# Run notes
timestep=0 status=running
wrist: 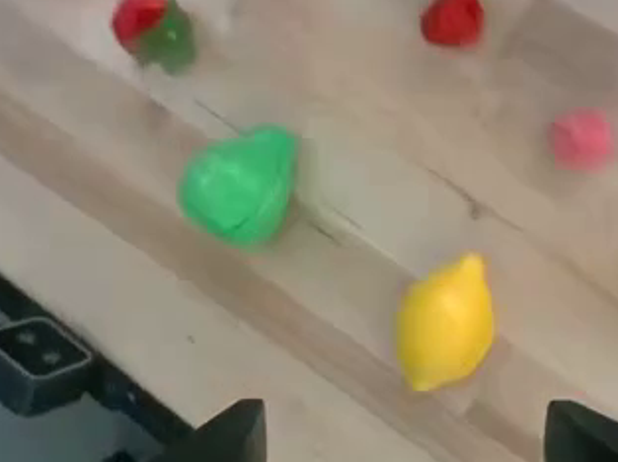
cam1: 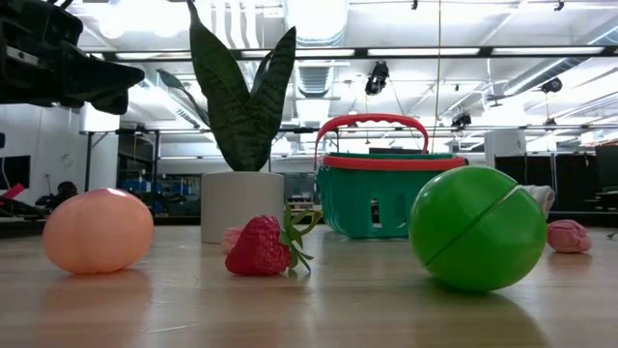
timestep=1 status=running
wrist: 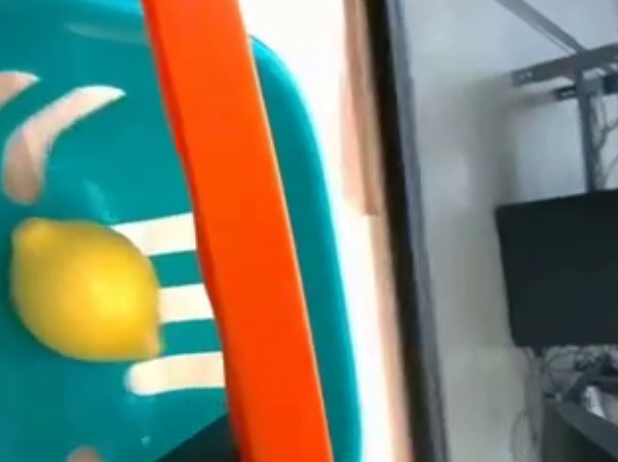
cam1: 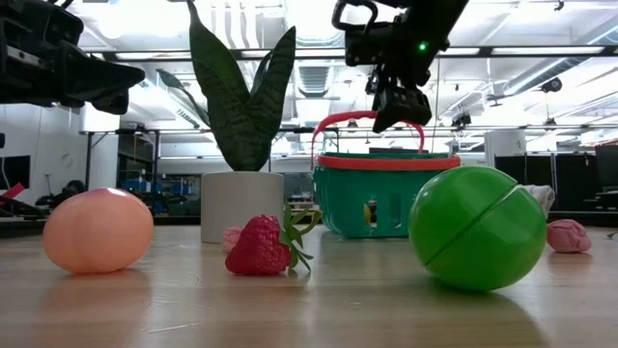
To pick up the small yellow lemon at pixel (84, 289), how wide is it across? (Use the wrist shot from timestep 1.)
about 4.4 centimetres

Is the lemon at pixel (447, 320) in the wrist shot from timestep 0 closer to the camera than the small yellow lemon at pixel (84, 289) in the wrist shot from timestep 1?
no

